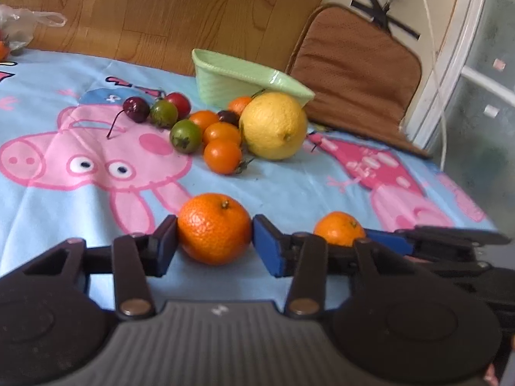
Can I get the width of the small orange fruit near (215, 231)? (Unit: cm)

3.8 cm

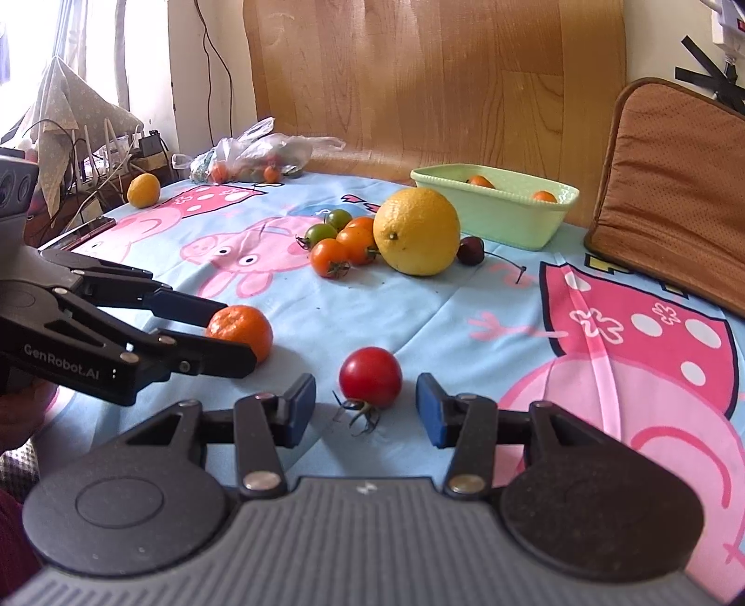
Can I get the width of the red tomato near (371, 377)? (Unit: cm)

2.7 cm

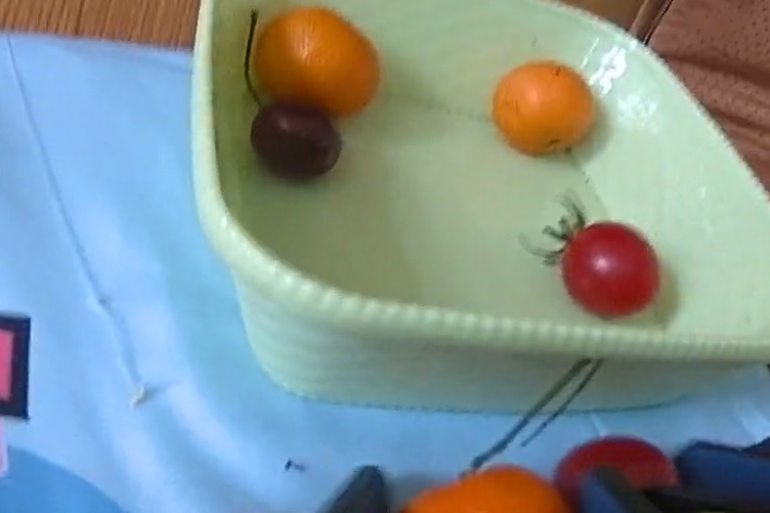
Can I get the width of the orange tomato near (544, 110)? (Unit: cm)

3.6 cm

